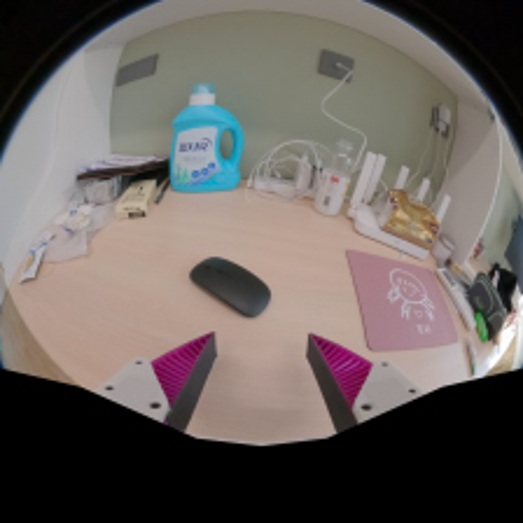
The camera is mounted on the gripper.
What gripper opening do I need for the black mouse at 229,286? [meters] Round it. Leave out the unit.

0.05

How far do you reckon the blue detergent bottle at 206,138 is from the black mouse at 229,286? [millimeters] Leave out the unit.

341

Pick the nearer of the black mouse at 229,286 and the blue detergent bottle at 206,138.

black mouse

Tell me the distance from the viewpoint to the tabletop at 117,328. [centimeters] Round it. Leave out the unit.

19

